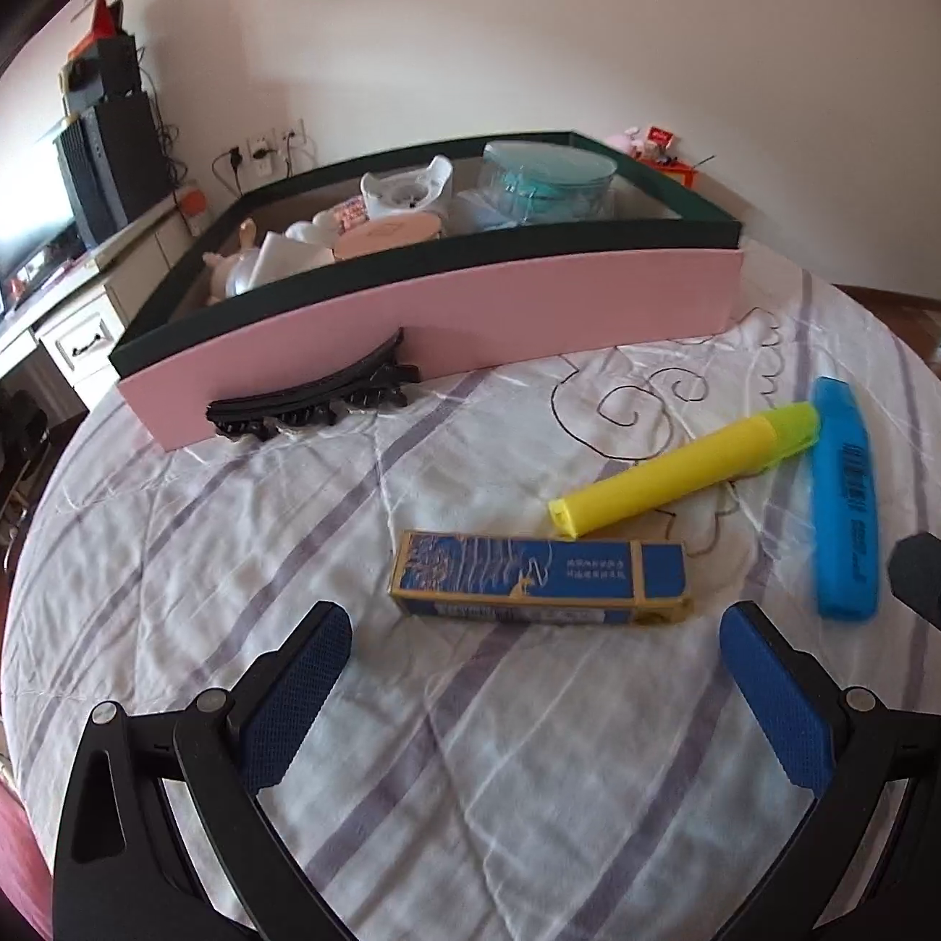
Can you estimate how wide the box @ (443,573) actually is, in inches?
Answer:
0.9 in
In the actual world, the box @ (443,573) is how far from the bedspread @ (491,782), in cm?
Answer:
5.6 cm
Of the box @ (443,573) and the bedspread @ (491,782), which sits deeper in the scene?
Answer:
the box
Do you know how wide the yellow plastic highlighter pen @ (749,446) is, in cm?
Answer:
1.4 cm
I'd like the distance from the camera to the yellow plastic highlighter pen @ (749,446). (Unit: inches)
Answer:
5.1 in
